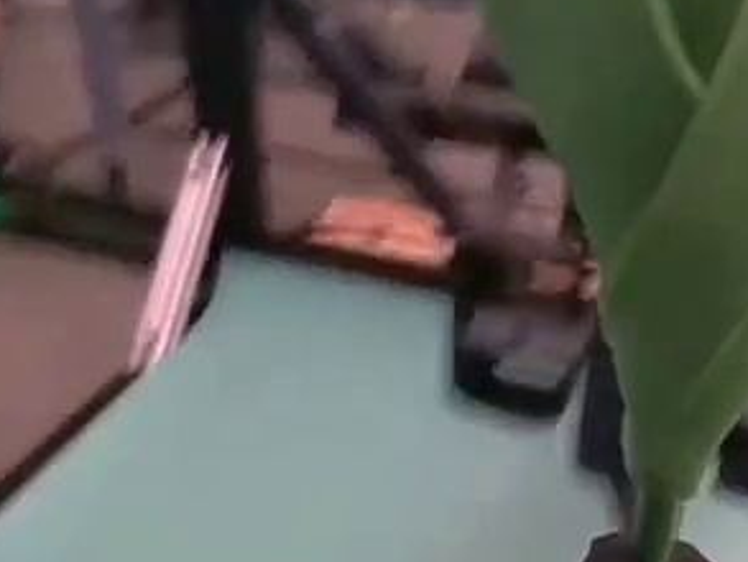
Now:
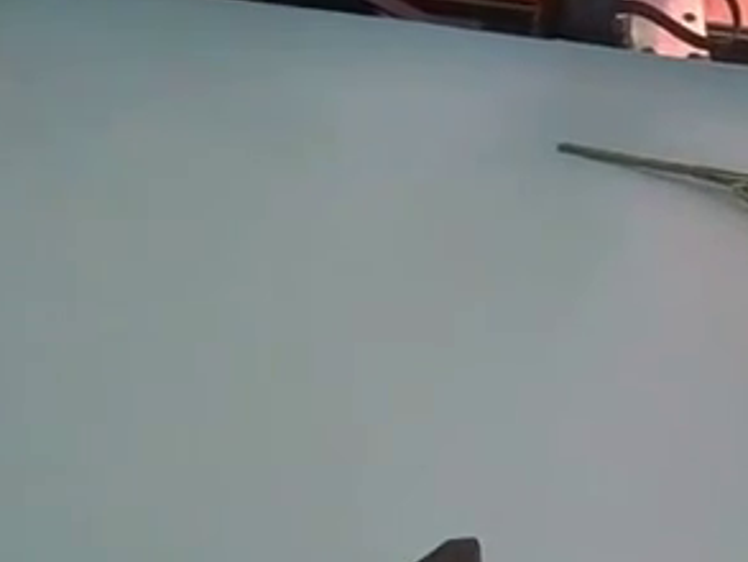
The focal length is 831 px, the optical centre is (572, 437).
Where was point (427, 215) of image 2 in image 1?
[584, 509]
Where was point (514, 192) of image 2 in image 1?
hidden
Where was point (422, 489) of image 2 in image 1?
out of view
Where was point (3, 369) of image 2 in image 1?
out of view
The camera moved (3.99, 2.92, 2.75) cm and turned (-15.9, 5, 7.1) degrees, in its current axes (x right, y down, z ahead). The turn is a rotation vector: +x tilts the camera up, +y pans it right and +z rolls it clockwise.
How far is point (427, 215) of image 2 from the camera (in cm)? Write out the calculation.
Same point in image 1: (584, 509)
Lens distortion: small
Corrected for the turn = (584, 509) rotated by (15.9, -5, -7.1) degrees = (505, 279)
Parallax in x = 505 - 427 = 78 px
Pixels from centre = 505 - 572 = -67 px
Depth = (focal length · move right - pixels from centre · move ahead) / parallax = (831 · 3.99 - (-67) · 2.75) / 78 = (3315.69 - (-184.25)) / 78 = 3499.94 / 78 = 44.9 cm
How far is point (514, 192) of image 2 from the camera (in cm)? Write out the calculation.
Same point in image 1: hidden, so can't triangulate
Estimated depth ≈ 46.2 cm
